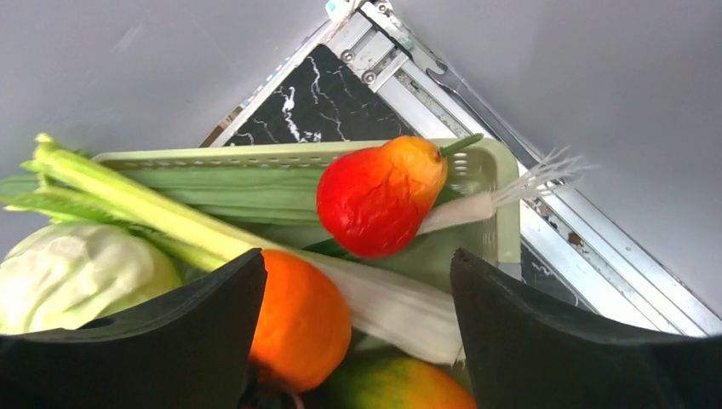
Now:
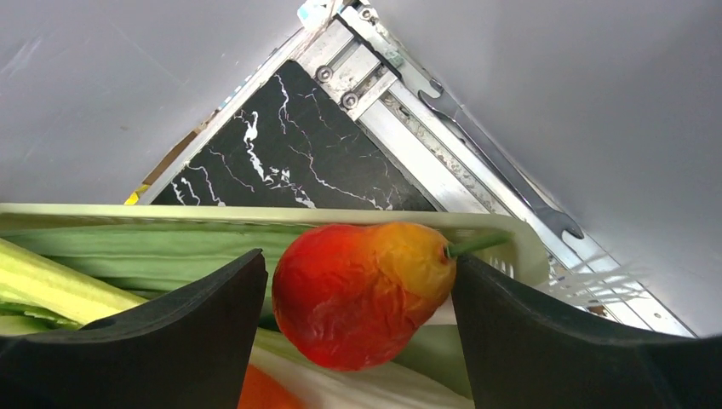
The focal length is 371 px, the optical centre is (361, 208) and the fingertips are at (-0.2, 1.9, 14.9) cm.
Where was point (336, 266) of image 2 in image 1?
[361, 169]
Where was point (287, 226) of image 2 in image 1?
[324, 161]
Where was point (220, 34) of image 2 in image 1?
[266, 24]
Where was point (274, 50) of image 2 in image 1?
[306, 38]
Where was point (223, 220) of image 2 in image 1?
[274, 157]
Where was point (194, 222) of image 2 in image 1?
[252, 163]
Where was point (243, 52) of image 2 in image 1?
[282, 39]
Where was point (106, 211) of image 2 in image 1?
[187, 154]
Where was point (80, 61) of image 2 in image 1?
[165, 43]
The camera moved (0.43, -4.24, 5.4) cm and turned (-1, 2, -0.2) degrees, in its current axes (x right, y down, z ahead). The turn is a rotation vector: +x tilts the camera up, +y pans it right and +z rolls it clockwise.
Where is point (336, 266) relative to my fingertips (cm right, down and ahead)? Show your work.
In image 1: (361, 169)
Lens distortion: small
Without the rotation = (361, 169) rotated by (1, -2, 0.2) degrees = (348, 162)
Shift in y = 162 - 266 = -104 px
Pixels from centre = 162 - 208 = -46 px
Depth = (focal length * move down - pixels from centre * move ahead) / shift = (371 * (-4.24) - (-46) * 5.4) / (-104) = (-1573.04 - (-248.4)) / (-104) = -1324.64 / (-104) = 12.7 cm
Right of the camera = (x - centre x) * depth / focal length = (336 - 361) * 12.7 / 371 = -0.9 cm
Down from the camera = (y - centre y) * depth / focal length = (266 - 208) * 12.7 / 371 = 2.0 cm
Offset = (right, down, depth) - fingertips = (-0.9, 2.0, 12.7) - (-0.2, 1.9, 14.9) = (-0.7, 0.1, -2.2) cm
Between the fingers? maybe
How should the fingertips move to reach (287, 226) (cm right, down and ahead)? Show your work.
In image 1: (324, 161)
Lens distortion: small
Without the rotation = (324, 161) rotated by (1, -2, 0.2) degrees = (311, 154)
Shift in y = 154 - 226 = -72 px
Pixels from centre = 154 - 208 = -54 px
Depth = (focal length * move down - pixels from centre * move ahead) / shift = (371 * (-4.24) - (-54) * 5.4) / (-72) = (-1573.04 - (-291.6)) / (-72) = -1281.44 / (-72) = 17.8 cm
Right of the camera = (x - centre x) * depth / focal length = (287 - 361) * 17.8 / 371 = -3.6 cm
Down from the camera = (y - centre y) * depth / focal length = (226 - 208) * 17.8 / 371 = 0.9 cm
Offset = (right, down, depth) - fingertips = (-3.6, 0.9, 17.8) - (-0.2, 1.9, 14.9) = (-3.4, -1.0, 2.9) cm
Between the fingers? no
